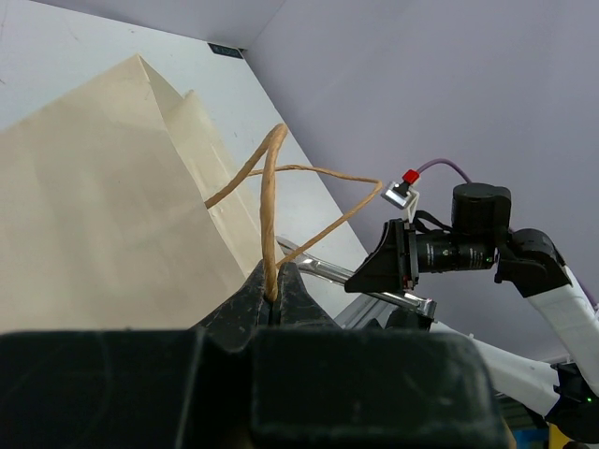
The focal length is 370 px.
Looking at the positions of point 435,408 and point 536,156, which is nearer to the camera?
point 435,408

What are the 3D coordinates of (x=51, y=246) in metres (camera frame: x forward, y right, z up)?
(0.204, -0.135, -0.010)

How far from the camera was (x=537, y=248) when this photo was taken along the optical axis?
1.490 ft

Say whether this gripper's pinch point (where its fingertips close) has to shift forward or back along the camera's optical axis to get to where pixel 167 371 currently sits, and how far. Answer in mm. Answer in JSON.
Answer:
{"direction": "back", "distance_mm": 115}

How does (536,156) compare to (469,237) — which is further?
(536,156)

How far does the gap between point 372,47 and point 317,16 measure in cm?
16.5

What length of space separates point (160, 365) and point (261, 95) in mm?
962

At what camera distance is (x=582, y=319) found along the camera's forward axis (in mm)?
470

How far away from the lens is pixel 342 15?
2.769 feet

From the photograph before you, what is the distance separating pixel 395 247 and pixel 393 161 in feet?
1.37

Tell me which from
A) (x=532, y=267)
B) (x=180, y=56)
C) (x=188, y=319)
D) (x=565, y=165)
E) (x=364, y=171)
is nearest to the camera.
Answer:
(x=188, y=319)

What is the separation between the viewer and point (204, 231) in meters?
0.20

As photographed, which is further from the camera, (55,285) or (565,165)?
(565,165)

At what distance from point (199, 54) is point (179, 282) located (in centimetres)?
77.2

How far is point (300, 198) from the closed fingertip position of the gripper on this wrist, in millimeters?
680

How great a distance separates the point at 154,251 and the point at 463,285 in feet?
2.68

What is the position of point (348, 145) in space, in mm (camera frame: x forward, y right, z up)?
(911, 139, 205)

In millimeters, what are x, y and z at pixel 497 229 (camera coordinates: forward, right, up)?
(473, 266, -2)

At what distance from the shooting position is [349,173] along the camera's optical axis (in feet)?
3.04

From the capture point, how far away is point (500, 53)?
70.0cm

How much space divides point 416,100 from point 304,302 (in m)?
0.81

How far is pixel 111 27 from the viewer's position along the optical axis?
67.4cm

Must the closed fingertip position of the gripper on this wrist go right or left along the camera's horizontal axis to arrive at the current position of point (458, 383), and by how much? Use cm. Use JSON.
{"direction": "right", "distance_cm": 1.9}

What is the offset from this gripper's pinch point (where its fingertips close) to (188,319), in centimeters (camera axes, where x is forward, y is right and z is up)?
(4.6, -5.0, -3.2)

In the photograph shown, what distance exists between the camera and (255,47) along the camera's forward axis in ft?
3.24

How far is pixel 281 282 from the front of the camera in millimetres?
118

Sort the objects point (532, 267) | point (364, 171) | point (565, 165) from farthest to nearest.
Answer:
1. point (364, 171)
2. point (565, 165)
3. point (532, 267)
